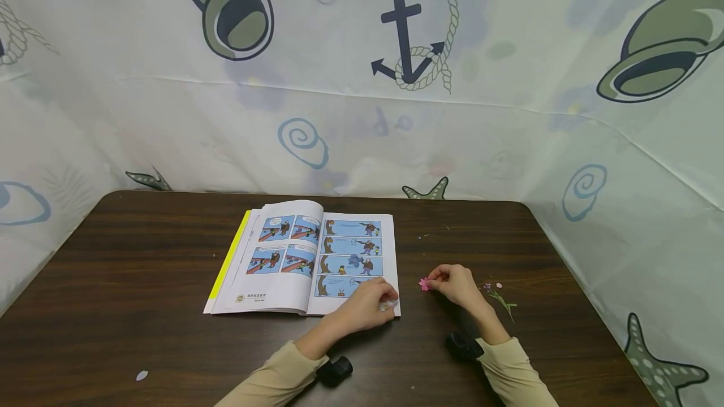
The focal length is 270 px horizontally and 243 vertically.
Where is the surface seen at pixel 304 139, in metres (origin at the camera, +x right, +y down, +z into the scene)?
(-0.137, -0.149, 0.564)

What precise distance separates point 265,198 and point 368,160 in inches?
10.96

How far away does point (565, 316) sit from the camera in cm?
52.0

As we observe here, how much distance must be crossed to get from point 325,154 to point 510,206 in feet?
1.688

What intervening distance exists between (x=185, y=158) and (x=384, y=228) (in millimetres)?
470

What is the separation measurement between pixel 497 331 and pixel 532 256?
0.945 ft

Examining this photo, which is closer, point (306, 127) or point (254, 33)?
point (254, 33)

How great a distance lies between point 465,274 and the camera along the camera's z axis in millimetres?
467

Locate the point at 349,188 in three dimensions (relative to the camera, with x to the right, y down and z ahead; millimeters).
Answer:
(-51, -43, 663)

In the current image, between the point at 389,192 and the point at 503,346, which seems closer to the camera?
the point at 503,346

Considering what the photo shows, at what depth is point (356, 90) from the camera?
1.613ft

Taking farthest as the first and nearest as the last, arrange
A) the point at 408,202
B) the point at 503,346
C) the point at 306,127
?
the point at 408,202
the point at 306,127
the point at 503,346

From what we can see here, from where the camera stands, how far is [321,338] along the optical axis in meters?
0.359

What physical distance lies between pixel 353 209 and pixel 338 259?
0.162 metres

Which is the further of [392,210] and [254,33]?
[392,210]

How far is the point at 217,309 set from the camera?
1.447 ft

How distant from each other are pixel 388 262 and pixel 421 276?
7.3cm

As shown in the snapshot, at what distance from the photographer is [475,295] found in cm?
43.9

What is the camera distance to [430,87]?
497 mm

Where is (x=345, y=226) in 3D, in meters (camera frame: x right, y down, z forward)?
(-0.053, 0.053, 0.587)

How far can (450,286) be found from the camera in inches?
18.12

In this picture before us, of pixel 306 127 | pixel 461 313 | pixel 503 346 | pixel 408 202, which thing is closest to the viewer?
pixel 503 346

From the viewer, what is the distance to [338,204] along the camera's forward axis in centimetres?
66.0
